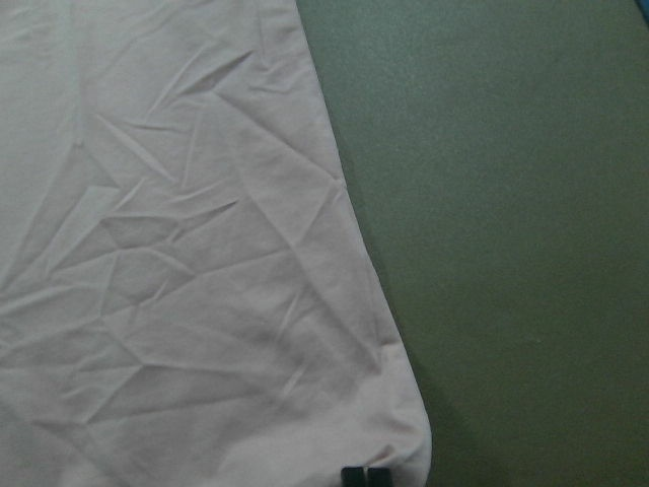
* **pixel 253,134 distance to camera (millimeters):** 214
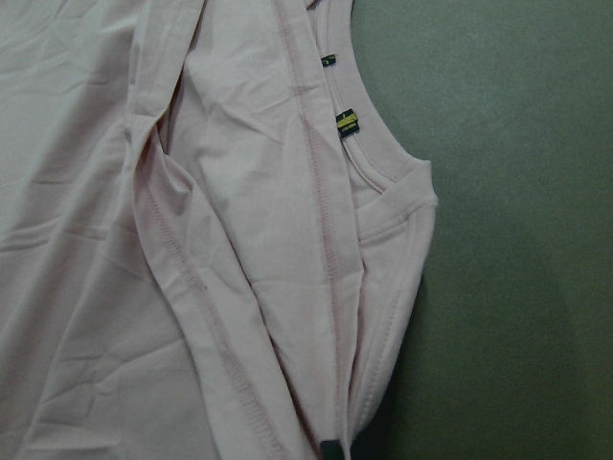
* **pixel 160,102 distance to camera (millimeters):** 280
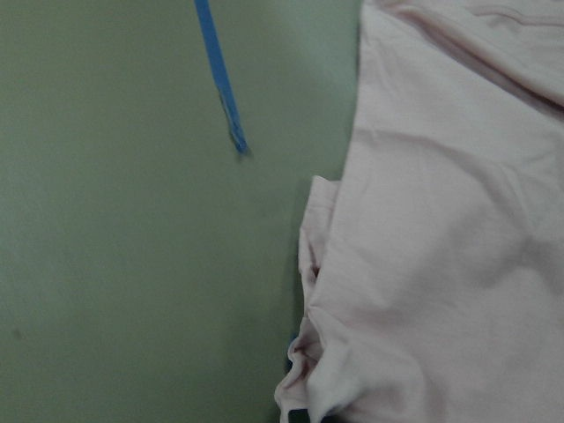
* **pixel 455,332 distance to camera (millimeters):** 202
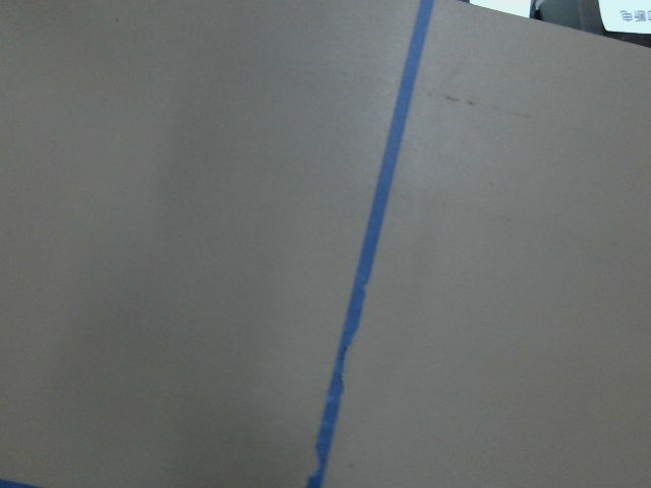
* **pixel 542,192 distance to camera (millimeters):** 343
